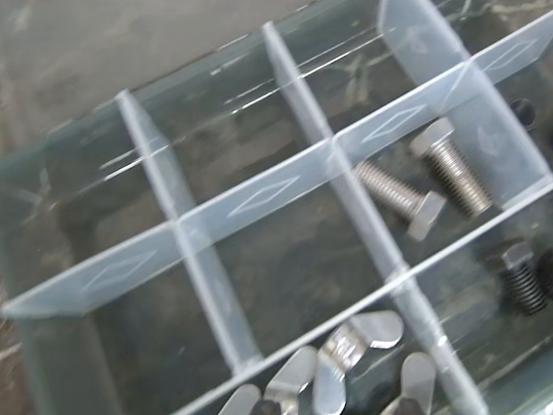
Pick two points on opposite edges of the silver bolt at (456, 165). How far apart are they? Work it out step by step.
Physical size ~ 5.1 cm
Edges: (424, 130), (492, 205)
Apparent size = sqrt((492 - 424)**2 + (205 - 130)**2) = 101 px
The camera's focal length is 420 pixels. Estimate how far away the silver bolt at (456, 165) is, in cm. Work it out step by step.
Depth = focal length * physical size / apparent size = 420 * 5.1 / 101 = 21.2 cm
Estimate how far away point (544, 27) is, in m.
0.21
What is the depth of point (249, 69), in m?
0.23
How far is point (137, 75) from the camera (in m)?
0.26
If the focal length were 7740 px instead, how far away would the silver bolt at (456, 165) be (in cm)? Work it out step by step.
Depth = focal length * physical size / apparent size = 7740 * 5.1 / 101 = 390.8 cm
